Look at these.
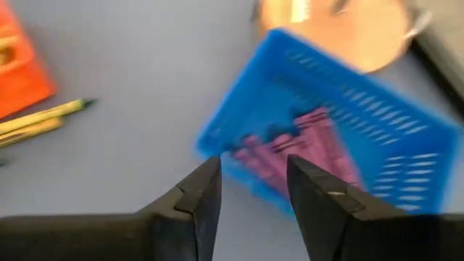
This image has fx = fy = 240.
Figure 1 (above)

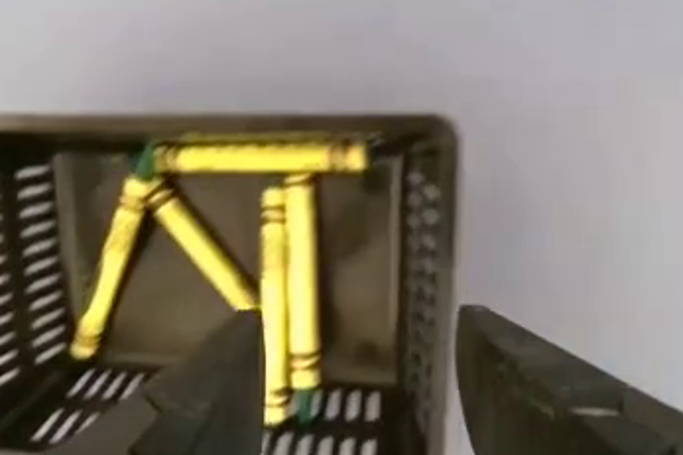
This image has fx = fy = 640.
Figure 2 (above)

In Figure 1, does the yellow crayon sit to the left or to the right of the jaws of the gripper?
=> left
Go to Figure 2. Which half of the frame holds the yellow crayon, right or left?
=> left
